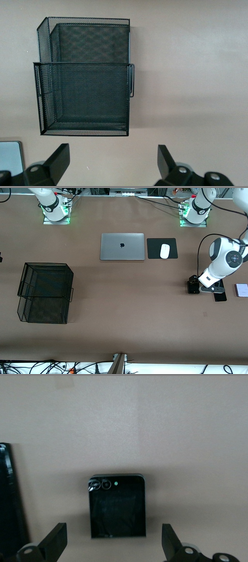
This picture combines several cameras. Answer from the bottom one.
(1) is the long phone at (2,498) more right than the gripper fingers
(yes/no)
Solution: No.
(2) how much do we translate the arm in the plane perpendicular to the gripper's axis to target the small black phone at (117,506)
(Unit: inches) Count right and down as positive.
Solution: (+0.1, -0.4)
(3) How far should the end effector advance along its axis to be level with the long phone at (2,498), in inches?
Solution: 1.6
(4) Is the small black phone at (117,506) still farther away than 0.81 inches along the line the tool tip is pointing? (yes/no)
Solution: Yes.
